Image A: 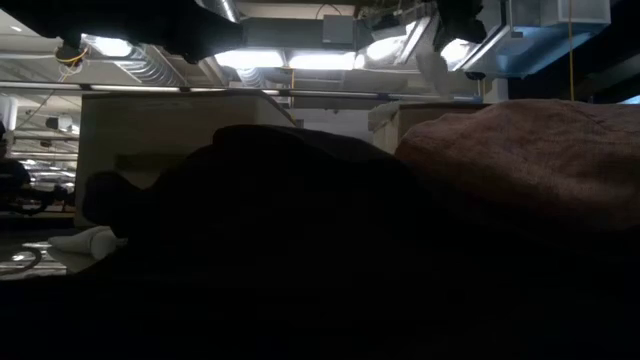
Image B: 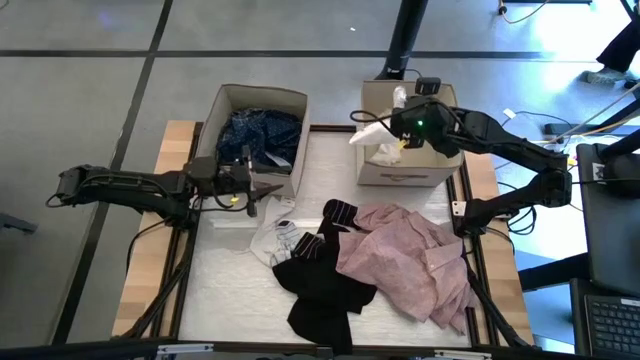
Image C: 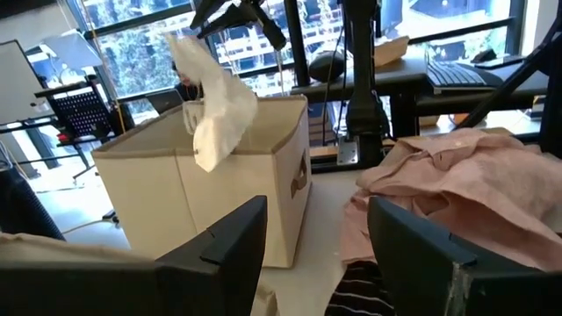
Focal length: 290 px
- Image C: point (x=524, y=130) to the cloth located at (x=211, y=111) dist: 75 centimetres
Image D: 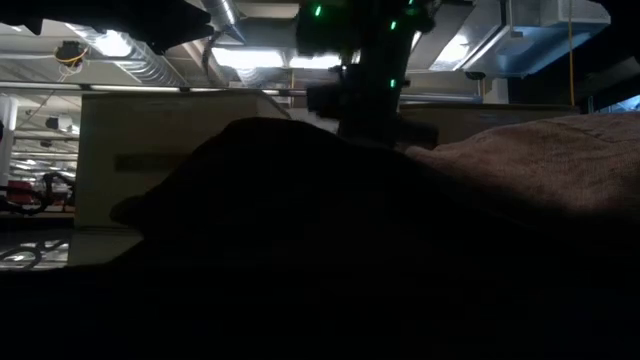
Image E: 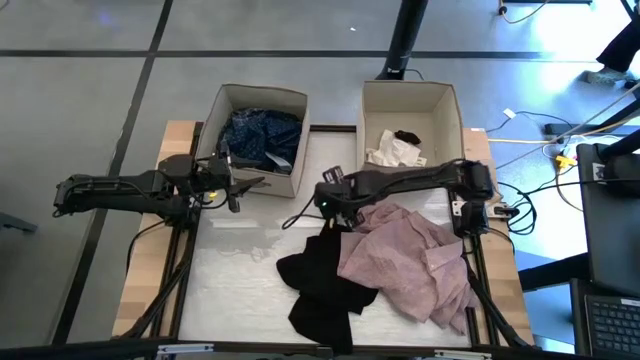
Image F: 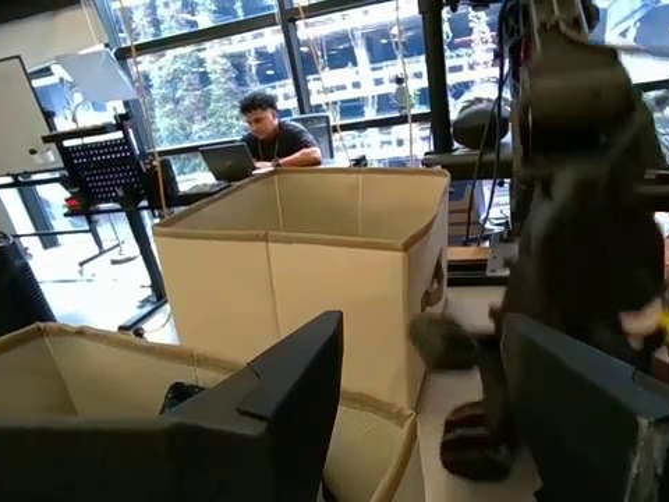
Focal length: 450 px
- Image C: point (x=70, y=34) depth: 314 centimetres
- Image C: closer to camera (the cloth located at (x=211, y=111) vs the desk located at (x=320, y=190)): The cloth
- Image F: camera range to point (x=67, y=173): 253 centimetres
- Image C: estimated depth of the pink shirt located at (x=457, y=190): 40 centimetres
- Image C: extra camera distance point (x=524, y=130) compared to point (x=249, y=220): 60 centimetres
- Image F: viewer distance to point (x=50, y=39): 386 centimetres
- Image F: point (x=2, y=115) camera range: 370 centimetres
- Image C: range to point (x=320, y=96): 104 centimetres
